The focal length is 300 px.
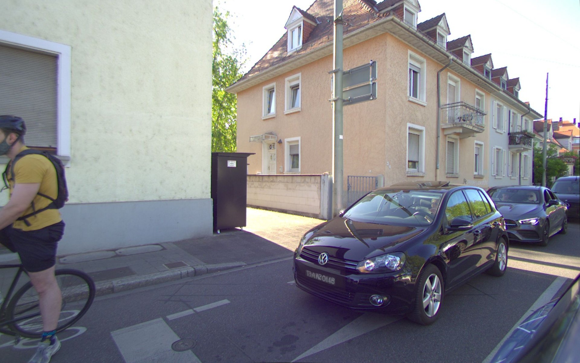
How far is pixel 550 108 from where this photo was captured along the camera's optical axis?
101 ft

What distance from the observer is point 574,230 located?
911 cm

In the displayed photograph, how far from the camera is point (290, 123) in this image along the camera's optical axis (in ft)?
54.6

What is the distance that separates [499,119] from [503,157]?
297 centimetres

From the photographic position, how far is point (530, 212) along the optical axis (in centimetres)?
720

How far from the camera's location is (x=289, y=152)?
1691 cm

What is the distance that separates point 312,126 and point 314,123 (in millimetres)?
188

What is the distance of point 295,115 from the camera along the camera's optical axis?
53.3ft

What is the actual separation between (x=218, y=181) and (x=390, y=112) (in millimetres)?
8113

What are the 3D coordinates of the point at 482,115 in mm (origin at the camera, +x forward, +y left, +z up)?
(19702, -12923, 3953)

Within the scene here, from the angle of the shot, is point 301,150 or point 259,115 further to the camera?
point 259,115

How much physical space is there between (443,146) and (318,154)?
21.6ft

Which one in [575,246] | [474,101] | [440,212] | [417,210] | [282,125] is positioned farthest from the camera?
[474,101]

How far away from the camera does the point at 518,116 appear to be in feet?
81.7

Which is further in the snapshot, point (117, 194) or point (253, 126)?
point (253, 126)

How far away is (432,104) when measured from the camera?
14.6 m

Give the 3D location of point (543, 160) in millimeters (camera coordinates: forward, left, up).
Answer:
(32582, -27993, 1881)

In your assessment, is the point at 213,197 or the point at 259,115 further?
the point at 259,115

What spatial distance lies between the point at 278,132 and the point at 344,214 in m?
13.3

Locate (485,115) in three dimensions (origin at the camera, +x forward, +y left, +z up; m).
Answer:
(19.63, -13.05, 3.95)

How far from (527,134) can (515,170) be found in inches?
125

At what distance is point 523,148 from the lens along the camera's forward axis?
24791mm

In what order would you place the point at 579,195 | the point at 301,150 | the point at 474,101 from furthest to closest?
the point at 474,101, the point at 301,150, the point at 579,195
